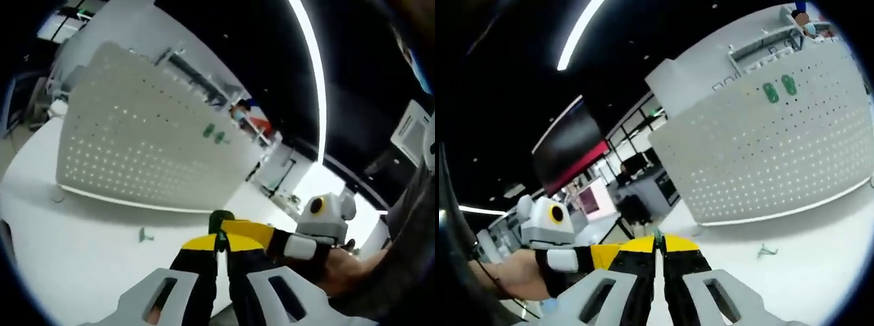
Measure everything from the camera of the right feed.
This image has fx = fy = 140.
The pegboard plate near <766, 156> is at a depth of 0.26 metres.
From the lens, the loose hook near <766, 251> is about 0.22 metres away.
The camera sees the surface at <555, 174> at a depth of 0.71 metres.
From the viewpoint of this photo, the surface at <719, 197> is 0.39 metres away.
The camera is separated from the surface at <624, 209> by 2.80 metres.
The estimated depth of the surface at <665, 175> from the camera is 2.61 metres.
